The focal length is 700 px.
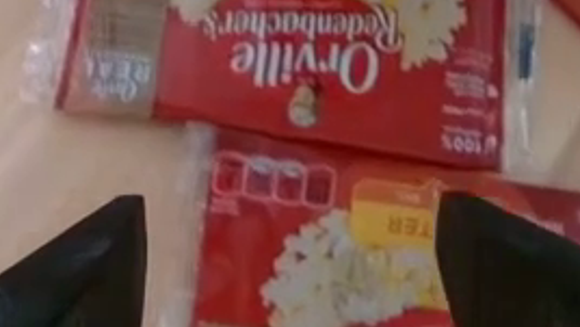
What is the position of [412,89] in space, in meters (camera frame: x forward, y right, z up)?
(0.256, 0.043, 0.027)

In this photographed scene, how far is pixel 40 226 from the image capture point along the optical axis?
22.3 centimetres

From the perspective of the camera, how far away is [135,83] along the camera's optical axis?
0.761 feet

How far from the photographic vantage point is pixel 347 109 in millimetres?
247

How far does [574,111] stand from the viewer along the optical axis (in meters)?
0.292

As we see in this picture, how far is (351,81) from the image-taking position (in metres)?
0.248

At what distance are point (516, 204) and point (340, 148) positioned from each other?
7.2 centimetres

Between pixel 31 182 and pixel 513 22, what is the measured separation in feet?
0.617

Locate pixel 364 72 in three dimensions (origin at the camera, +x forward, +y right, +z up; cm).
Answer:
(25.0, 2.6, 3.3)

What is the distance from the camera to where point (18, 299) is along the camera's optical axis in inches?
2.70

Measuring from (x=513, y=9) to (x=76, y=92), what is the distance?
16.8 cm

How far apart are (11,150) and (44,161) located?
0.011 meters

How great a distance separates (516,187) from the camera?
0.889 feet

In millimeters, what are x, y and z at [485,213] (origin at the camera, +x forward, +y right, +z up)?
(100, 27, -7)

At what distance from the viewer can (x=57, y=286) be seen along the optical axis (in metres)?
0.072

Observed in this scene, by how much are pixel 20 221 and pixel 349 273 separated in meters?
0.110

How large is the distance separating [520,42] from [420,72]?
0.048 m

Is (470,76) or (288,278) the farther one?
(470,76)

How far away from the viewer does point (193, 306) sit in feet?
0.759

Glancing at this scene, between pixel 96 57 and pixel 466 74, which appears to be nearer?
pixel 96 57

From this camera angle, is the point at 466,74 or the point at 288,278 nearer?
the point at 288,278
